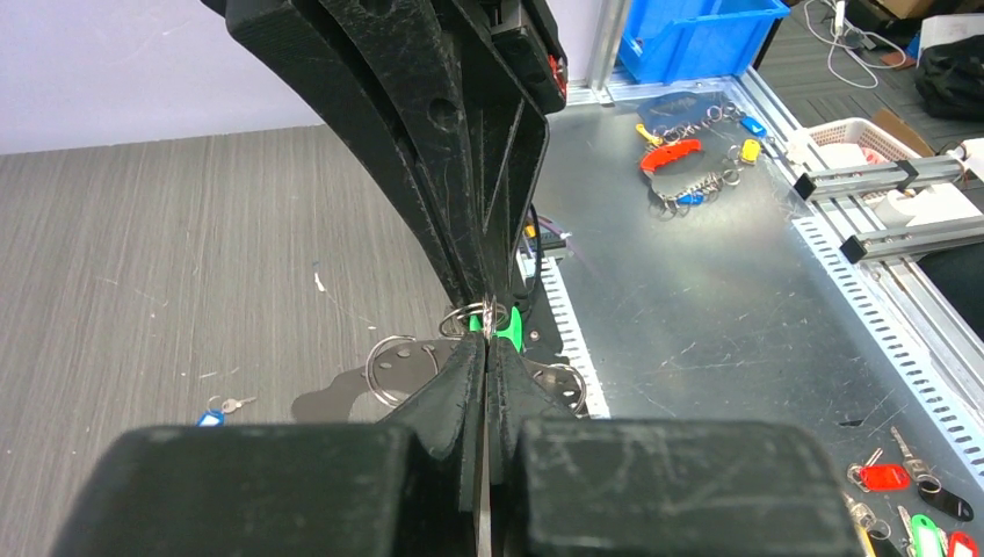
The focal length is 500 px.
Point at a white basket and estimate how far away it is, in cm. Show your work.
Pixel: (852, 130)
Edge pixels: (813, 126), (905, 145)
Size in pixels = √((905 - 813)² + (145 - 126)²) = 94 px
Physical size ≈ 28.2 cm
Depth = focal length × physical size / size in pixels = 500 × 28.2 / 94 = 150.0 cm
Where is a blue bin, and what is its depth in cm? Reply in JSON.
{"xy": [692, 40], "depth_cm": 77.0}
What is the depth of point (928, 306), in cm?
60.3
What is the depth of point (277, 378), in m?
0.51
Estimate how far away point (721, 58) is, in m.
0.82
